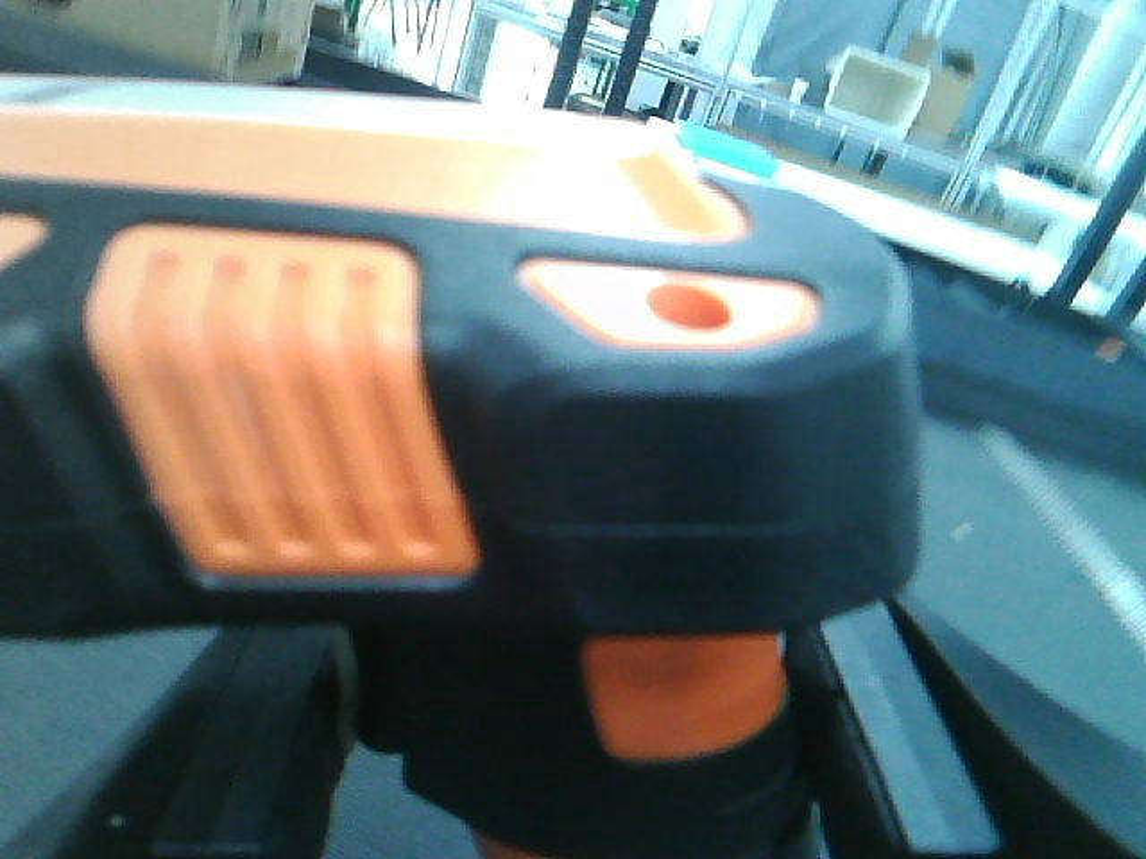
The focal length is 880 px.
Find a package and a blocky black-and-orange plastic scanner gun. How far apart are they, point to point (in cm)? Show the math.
Package: pixel (233, 40), depth ~ 78.5 cm
Blocky black-and-orange plastic scanner gun: pixel (507, 398), depth ~ 5.5 cm
Difference across the image ~ 43.8 cm
Depth difference = 78.5 - 5.5 = 73.0 cm
Distance = sqrt(difference across the image**2 + depth difference**2) = sqrt(43.8**2 + 73.0**2) = 85.1 cm
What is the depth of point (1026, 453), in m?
0.777
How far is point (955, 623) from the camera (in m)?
0.495
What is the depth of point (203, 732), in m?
0.083
